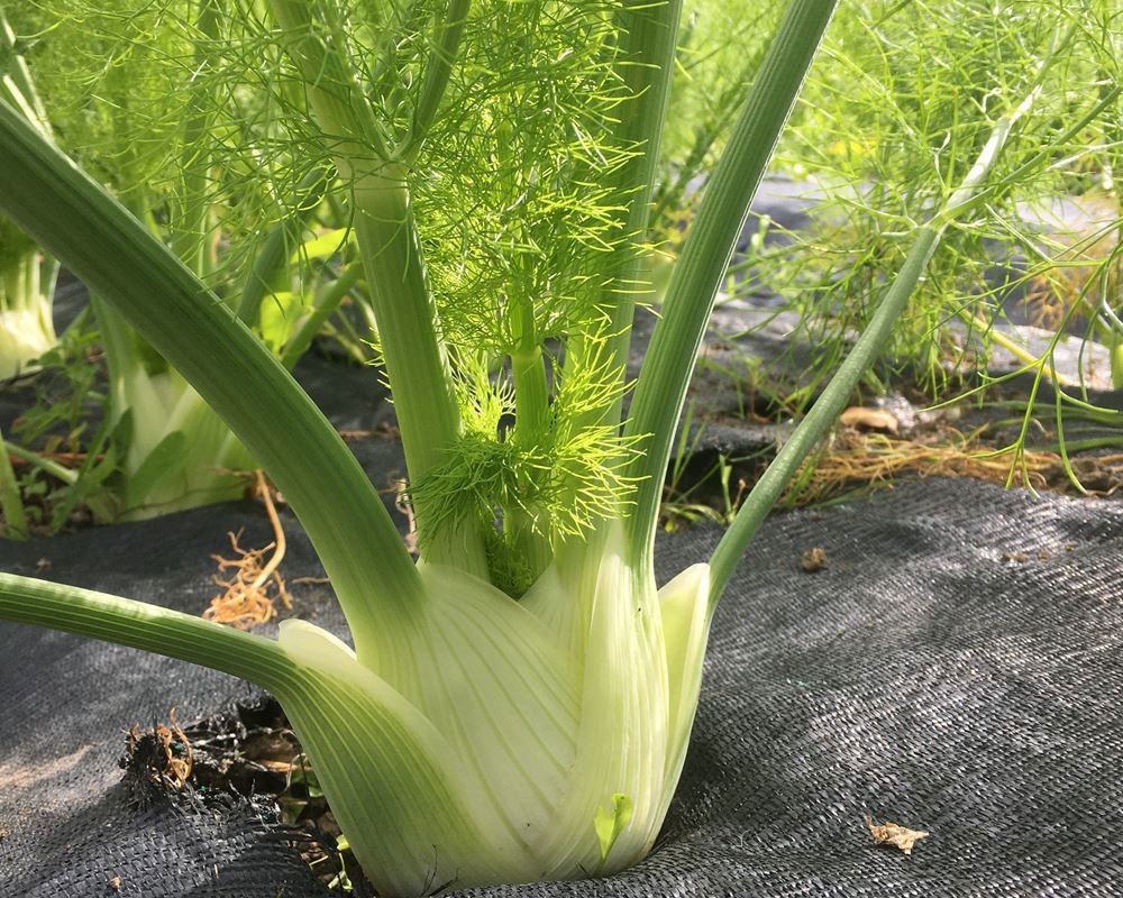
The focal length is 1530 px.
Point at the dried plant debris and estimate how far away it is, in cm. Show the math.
Location: (252, 575)
Endpoints: (237, 628), (264, 475)
Span in pixels = sqrt((264 - 237)^2 + (628 - 475)^2) = 155 px
Physical span ≈ 5.5 cm
Depth = focal length * physical span / span in pixels = 1530 * 5.5 / 155 = 54.3 cm
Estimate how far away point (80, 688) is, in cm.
48.3
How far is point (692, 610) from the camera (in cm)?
41.8
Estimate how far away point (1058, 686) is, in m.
0.432
